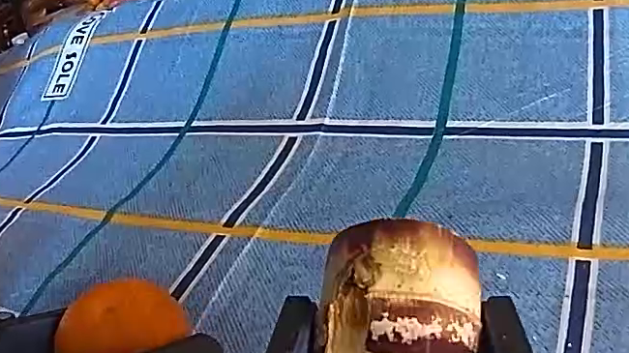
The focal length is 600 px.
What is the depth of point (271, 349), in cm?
9.9
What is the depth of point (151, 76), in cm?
38.3
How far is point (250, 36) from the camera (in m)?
0.369
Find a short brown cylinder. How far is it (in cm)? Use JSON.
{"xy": [402, 312], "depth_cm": 10.2}
